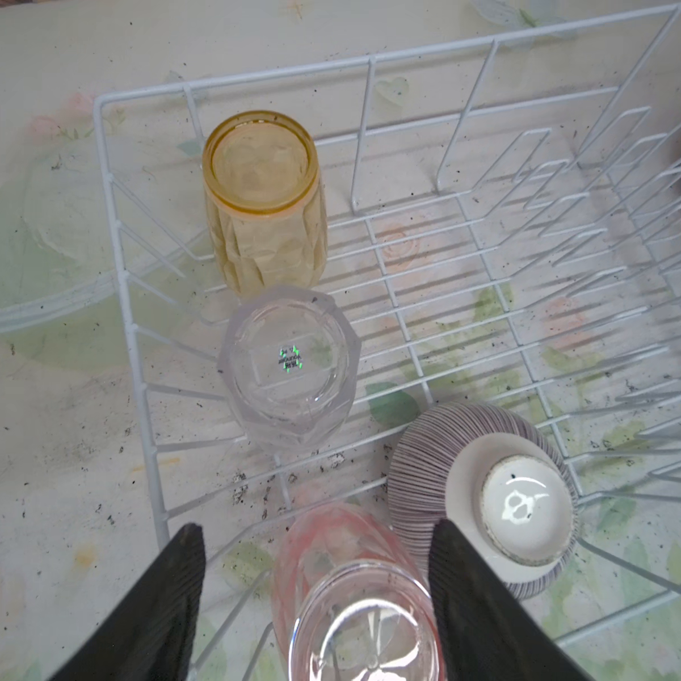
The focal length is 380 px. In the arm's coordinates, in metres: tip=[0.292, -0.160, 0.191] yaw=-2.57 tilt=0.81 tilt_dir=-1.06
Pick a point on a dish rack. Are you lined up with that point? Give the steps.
Dish rack: pixel (534, 282)
Where the gripper would land if it went straight down: (299, 500)
Error right in the picture ≈ 0.199 m
Error up in the picture ≈ 0.157 m
Picture right, in the arm's axes = (cos(yaw), sin(yaw)) = (cos(-2.57), sin(-2.57)) = (-0.841, -0.541)
Picture up, in the arm's axes = (-sin(yaw), cos(yaw)) = (0.541, -0.841)
Move = error right × picture right + error up × picture up = 0.199 × (-0.841, -0.541) + 0.157 × (0.541, -0.841) = (-0.082, -0.240) m
Goal = tip + move = (0.292, -0.160) + (-0.082, -0.240) = (0.210, -0.400) m
Length of the move = √((-0.082)² + (-0.240)²) = 0.254 m
Lined up (within 0.02 m)? 0.254 ≥ 0.02, so no
